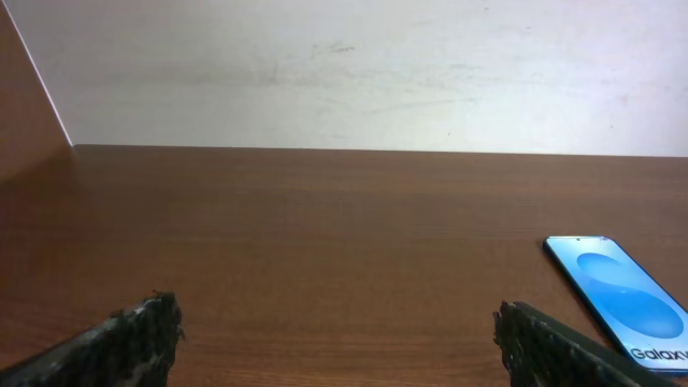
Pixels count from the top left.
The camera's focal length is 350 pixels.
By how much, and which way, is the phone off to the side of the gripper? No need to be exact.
For the phone: 25 cm right.

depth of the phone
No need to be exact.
Maybe 29 cm.

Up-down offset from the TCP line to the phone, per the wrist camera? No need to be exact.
Looks like 15 cm down.

